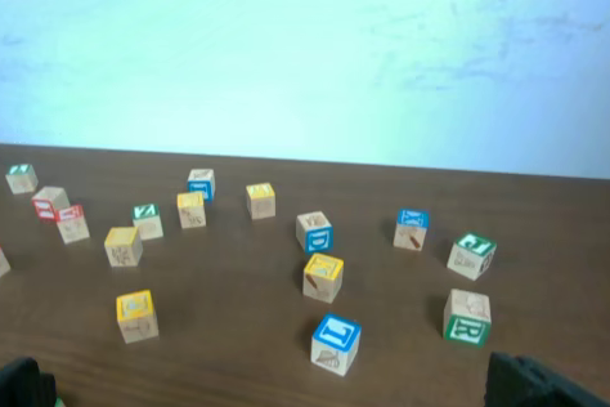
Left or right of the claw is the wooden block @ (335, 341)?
Right.
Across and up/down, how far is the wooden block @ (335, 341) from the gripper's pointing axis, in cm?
Right by 6.7 cm; down by 14.1 cm.
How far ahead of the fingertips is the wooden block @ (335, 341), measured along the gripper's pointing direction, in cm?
18.6 cm.
